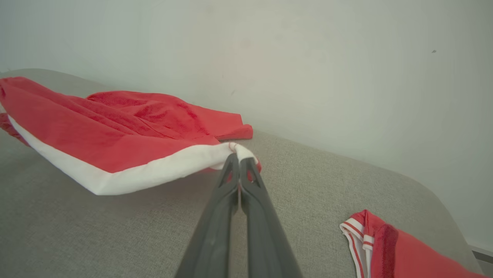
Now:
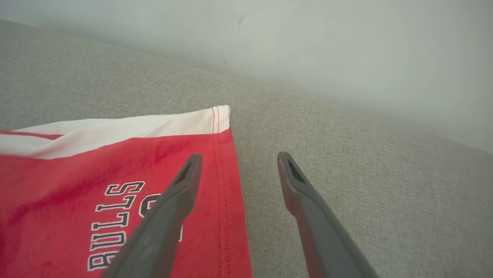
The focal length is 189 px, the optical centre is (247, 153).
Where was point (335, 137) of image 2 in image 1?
[278, 151]
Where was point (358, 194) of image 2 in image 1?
[287, 174]
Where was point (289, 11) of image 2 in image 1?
[259, 93]
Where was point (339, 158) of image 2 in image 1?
[279, 160]
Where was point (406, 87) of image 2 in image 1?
[331, 141]
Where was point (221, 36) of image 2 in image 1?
[218, 103]
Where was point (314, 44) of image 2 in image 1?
[273, 112]
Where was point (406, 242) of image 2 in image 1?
[311, 196]
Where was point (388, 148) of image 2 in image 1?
[307, 159]
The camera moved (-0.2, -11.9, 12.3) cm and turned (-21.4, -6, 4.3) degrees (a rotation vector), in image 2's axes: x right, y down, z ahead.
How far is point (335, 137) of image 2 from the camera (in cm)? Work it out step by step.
Match in image 1: (278, 151)
Lens distortion: small
With the camera's turn undone = (278, 151) rotated by (21.4, 6, -4.3) degrees = (299, 72)
Disparity in y = 72 - 137 = -65 px
Pixels from centre = 72 - 153 = -81 px
Depth = (focal length * move down - pixels from centre * move ahead) / disparity = (189 * (-11.9) - (-81) * 12.3) / (-65) = (-2249.1 - (-996.3)) / (-65) = -1252.8 / (-65) = 19.3 cm
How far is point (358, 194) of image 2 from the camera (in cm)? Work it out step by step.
Match in image 1: (287, 174)
Lens distortion: small
With the camera's turn undone = (287, 174) rotated by (21.4, 6, -4.3) degrees = (309, 98)
Disparity in y = 98 - 194 = -96 px
Pixels from centre = 98 - 153 = -55 px
Depth = (focal length * move down - pixels from centre * move ahead) / disparity = (189 * (-11.9) - (-55) * 12.3) / (-96) = (-2249.1 - (-676.5)) / (-96) = -1572.6 / (-96) = 16.4 cm
